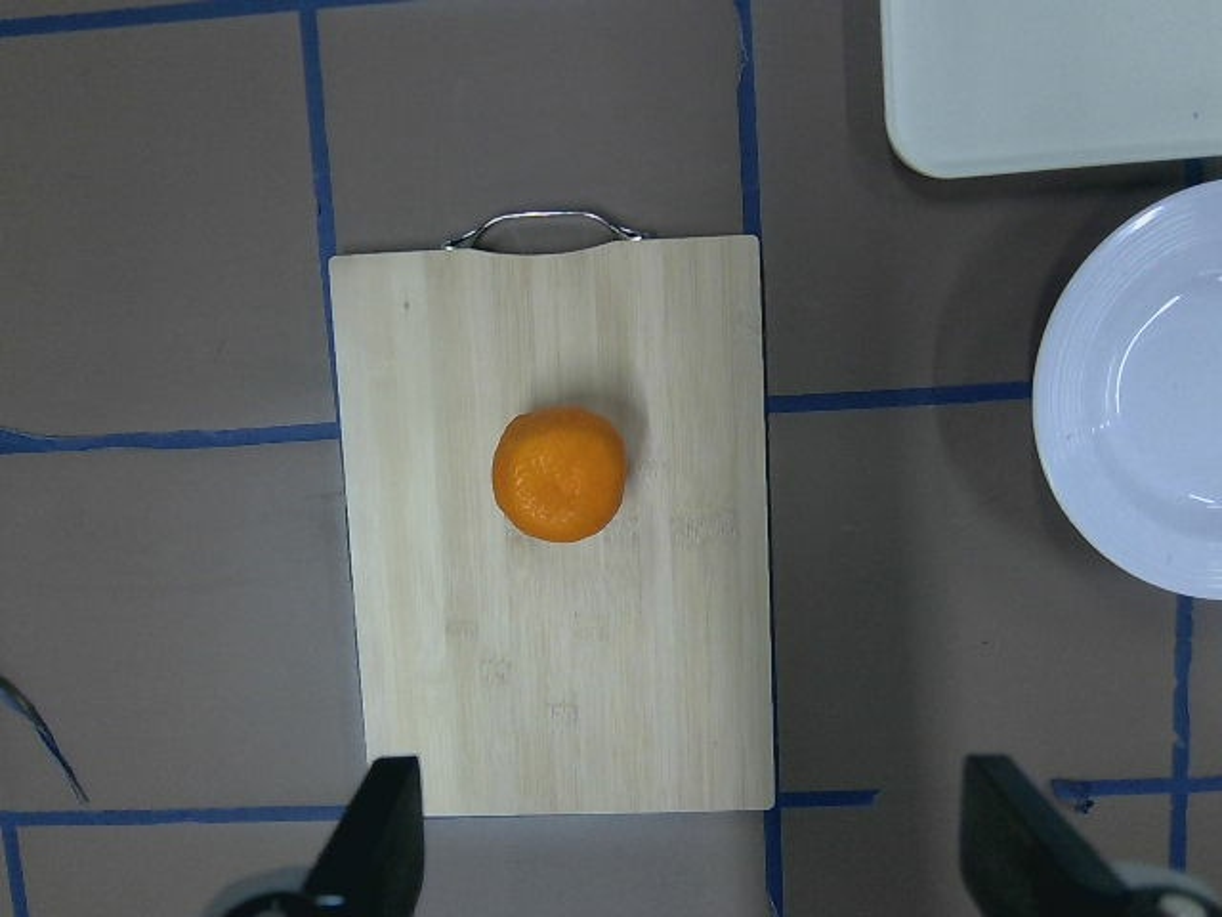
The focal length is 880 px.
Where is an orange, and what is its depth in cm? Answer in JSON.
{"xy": [562, 457], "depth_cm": 43.8}
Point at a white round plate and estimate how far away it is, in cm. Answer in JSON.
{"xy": [1127, 396], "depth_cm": 48.7}
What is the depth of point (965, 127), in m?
0.475
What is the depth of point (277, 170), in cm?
49.7
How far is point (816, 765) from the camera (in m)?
0.524
